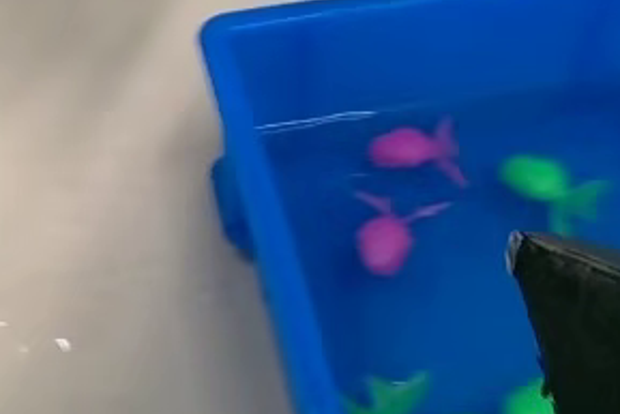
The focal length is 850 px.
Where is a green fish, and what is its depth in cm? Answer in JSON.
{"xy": [535, 176], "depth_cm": 31.7}
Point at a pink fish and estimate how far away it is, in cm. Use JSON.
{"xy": [406, 149], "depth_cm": 32.8}
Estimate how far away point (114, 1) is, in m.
0.437
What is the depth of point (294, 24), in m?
0.301
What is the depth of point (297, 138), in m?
0.339
